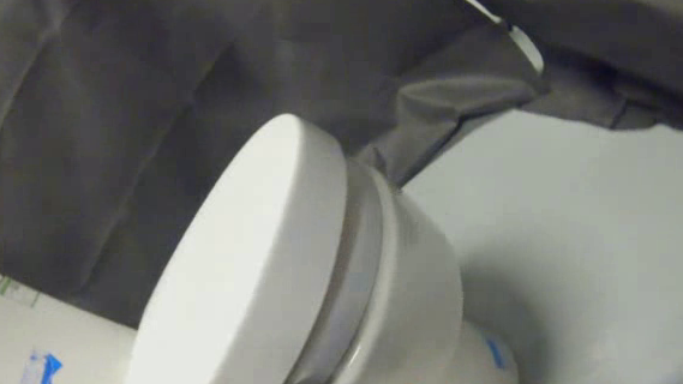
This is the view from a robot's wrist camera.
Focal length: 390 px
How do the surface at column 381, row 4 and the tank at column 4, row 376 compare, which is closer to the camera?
the tank at column 4, row 376
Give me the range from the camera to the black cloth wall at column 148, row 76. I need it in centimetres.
79.0 centimeters
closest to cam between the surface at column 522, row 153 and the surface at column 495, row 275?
the surface at column 495, row 275
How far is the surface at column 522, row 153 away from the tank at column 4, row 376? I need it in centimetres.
98.8 centimeters
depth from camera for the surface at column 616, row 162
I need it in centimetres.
50.8 centimeters
